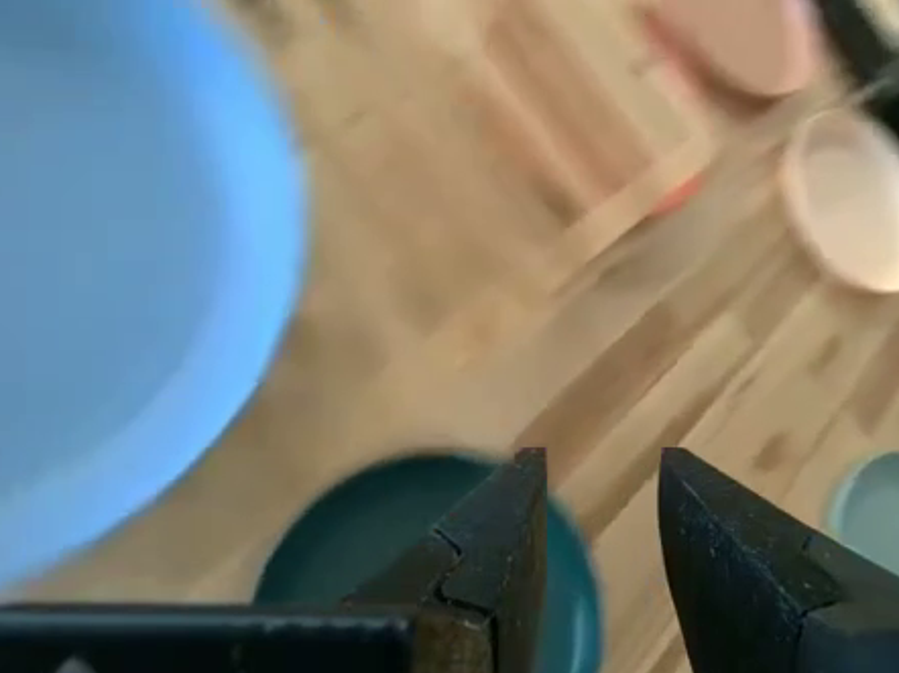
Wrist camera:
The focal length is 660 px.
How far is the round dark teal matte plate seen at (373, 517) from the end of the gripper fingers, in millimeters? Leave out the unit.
285
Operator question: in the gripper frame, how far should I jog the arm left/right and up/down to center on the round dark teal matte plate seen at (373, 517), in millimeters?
left by 109, down by 149
